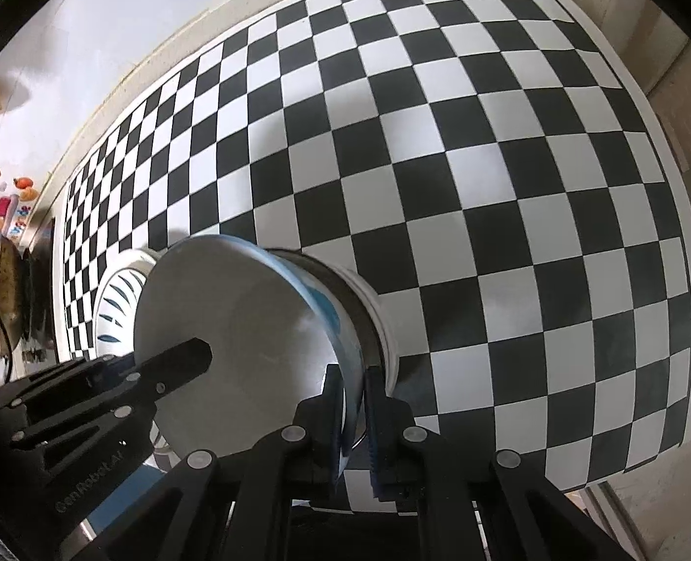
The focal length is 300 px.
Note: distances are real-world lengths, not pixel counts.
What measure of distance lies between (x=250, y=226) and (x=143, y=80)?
0.34 meters

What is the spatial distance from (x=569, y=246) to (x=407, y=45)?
0.648 feet

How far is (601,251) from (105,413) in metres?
0.27

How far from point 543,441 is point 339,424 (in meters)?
0.16

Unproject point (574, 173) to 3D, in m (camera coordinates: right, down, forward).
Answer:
(0.151, -0.074, 0.151)

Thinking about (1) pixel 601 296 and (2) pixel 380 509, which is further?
(2) pixel 380 509

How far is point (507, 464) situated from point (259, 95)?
1.002ft

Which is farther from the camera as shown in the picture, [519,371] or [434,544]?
[519,371]

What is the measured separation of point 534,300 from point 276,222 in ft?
0.61

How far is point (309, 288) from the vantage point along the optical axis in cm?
10.1

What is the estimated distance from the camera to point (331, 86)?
0.696 feet

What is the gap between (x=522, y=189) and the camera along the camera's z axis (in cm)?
16.5

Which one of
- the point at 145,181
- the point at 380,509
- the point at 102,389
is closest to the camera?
the point at 102,389

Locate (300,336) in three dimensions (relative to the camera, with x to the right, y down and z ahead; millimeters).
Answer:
(-25, 30, 165)

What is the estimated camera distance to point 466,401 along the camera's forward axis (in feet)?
0.56

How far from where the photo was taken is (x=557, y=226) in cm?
15.7

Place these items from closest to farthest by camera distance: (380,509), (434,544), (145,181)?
(434,544) < (380,509) < (145,181)

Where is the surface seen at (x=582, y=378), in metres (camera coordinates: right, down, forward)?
(0.153, 0.061, 0.145)

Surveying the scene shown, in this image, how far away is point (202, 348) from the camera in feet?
0.47

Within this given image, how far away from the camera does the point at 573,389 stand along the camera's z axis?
147mm

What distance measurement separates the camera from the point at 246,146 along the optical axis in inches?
9.31

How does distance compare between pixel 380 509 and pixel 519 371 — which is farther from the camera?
pixel 380 509

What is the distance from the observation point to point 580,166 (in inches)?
5.89
